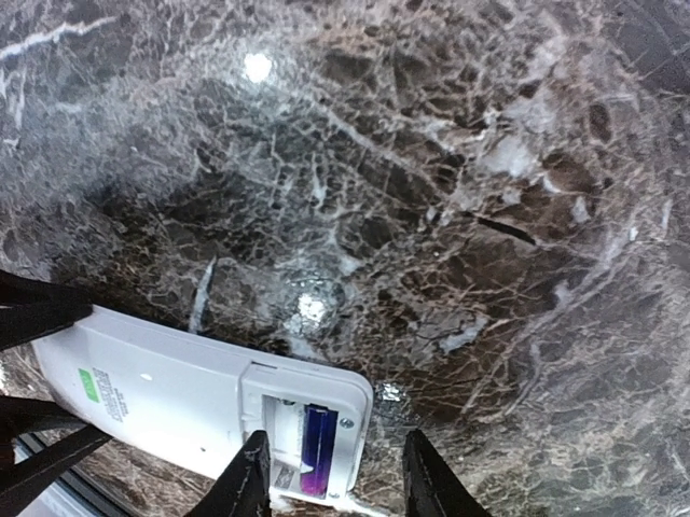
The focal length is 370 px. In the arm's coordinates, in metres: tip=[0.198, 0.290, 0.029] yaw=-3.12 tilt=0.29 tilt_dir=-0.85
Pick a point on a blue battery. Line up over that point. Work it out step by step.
Blue battery: at (319, 419)
Where the gripper would land: (338, 438)
Error right in the image ≈ -0.006 m
Error up in the image ≈ 0.007 m
Image right, in the arm's axes = (cos(yaw), sin(yaw)) = (cos(-3.12), sin(-3.12)) = (-1.000, -0.022)
Image up, in the arm's axes = (-sin(yaw), cos(yaw)) = (0.022, -1.000)
Move = error right × image right + error up × image up = -0.006 × (-1.000, -0.022) + 0.007 × (0.022, -1.000) = (0.006, -0.007) m
Target = tip + move = (0.198, 0.290) + (0.006, -0.007) = (0.204, 0.283) m
Length of the move = √(0.006² + (-0.007)²) = 0.009 m
Lined up already (within 0.02 m)? 0.009 < 0.02, so yes
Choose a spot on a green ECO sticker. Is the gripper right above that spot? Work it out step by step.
Green ECO sticker: at (87, 379)
Where the gripper would land: (338, 438)
Error right in the image ≈ -0.093 m
Error up in the image ≈ 0.005 m
Image right, in the arm's axes = (cos(yaw), sin(yaw)) = (cos(-3.12), sin(-3.12)) = (-1.000, -0.022)
Image up, in the arm's axes = (-sin(yaw), cos(yaw)) = (0.022, -1.000)
Move = error right × image right + error up × image up = -0.093 × (-1.000, -0.022) + 0.005 × (0.022, -1.000) = (0.093, -0.003) m
Target = tip + move = (0.198, 0.290) + (0.093, -0.003) = (0.291, 0.287) m
Length of the move = √(0.093² + (-0.003)²) = 0.093 m
Lined up (within 0.02 m)? 0.093 ≥ 0.02, so no
